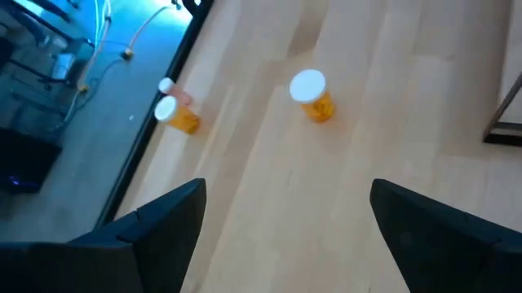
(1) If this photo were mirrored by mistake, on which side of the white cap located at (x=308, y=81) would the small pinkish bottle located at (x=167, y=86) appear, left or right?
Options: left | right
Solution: right
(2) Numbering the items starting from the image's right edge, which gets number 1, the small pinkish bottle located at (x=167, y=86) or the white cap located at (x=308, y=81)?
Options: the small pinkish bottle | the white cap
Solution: the white cap
